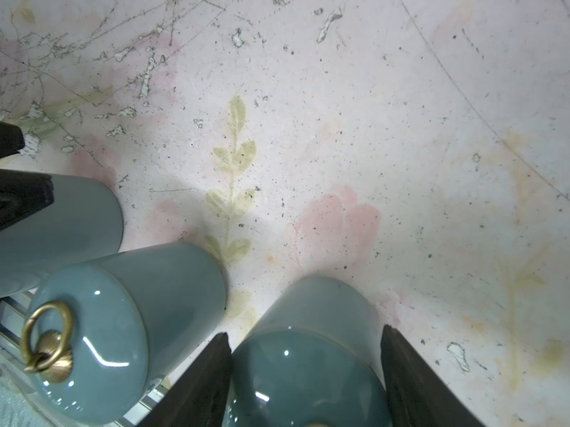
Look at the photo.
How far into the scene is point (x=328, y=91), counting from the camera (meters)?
I'd estimate 0.160 m.

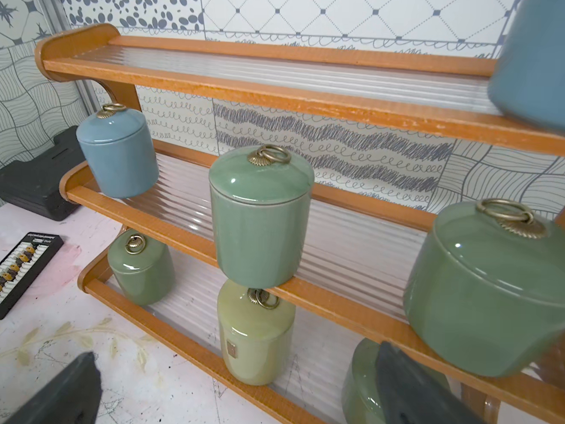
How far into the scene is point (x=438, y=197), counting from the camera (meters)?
I'd estimate 0.512 m.

